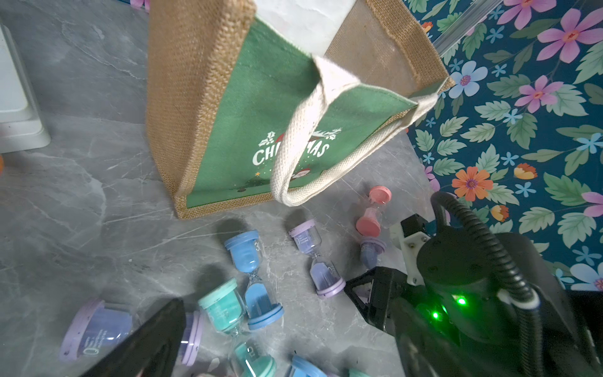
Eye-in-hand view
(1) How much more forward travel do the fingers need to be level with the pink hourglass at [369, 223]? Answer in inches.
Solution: approx. 9.8 in
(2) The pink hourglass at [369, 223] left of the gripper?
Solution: no
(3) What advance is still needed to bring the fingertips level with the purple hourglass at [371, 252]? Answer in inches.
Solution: approx. 9.0 in
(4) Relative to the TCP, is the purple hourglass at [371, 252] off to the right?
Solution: yes
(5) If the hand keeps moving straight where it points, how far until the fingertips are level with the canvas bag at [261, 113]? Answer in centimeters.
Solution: approx. 10.1 cm
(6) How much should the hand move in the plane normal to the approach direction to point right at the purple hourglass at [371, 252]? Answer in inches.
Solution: right by 5.7 in; down by 7.0 in
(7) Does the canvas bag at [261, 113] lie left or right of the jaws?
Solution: left
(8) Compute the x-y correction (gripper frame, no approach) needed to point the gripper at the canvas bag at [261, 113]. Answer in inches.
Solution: left by 0.9 in; up by 2.5 in
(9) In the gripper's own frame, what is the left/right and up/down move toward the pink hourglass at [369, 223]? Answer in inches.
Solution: right by 5.5 in; down by 5.3 in
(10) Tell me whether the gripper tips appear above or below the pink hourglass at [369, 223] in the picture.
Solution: below
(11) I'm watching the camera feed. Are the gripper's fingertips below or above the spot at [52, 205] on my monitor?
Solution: below
